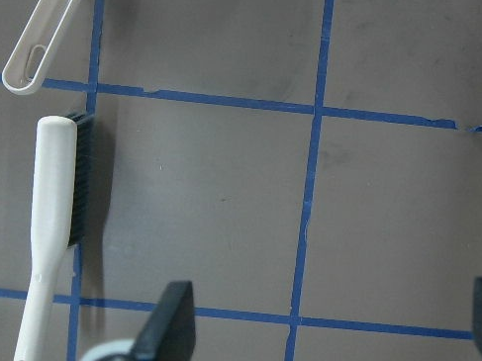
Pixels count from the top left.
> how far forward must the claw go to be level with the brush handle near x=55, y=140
Approximately 28.3 cm.
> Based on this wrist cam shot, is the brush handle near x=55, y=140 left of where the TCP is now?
Yes.
